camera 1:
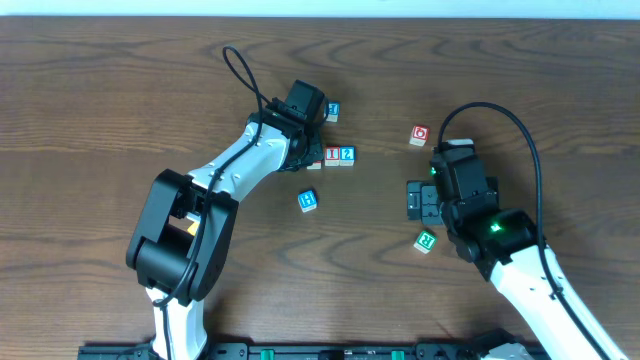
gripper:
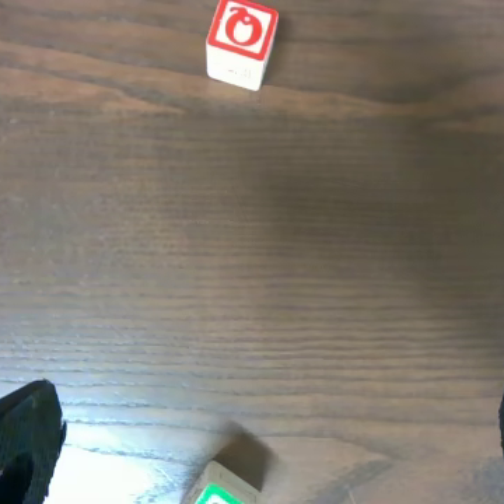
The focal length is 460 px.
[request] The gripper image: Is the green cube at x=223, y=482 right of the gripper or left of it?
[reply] Left.
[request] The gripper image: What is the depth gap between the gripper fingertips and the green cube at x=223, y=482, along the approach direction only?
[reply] 6.6 cm.
